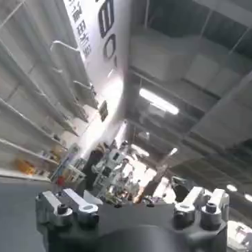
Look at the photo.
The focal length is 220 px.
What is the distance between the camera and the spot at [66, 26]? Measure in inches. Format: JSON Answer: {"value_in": 81.0}
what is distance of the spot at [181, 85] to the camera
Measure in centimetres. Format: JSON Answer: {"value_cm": 497.1}
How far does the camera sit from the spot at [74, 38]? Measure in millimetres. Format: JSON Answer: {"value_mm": 2211}
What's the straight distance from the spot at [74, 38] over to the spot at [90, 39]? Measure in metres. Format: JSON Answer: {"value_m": 0.898}
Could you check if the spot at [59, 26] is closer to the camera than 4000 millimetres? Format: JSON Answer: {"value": true}
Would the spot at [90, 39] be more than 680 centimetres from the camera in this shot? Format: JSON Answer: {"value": false}
